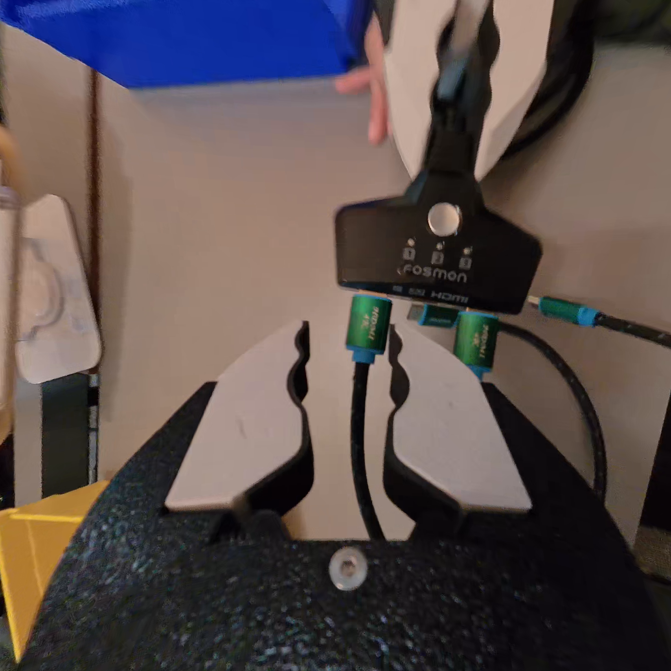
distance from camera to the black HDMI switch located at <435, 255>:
0.147 m
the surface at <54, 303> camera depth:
0.438 m
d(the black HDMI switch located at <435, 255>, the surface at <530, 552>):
0.122 m
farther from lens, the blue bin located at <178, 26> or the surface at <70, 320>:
the surface at <70, 320>
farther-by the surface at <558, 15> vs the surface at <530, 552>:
0.095 m
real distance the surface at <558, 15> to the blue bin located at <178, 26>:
0.275 m
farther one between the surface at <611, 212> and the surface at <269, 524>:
the surface at <611, 212>
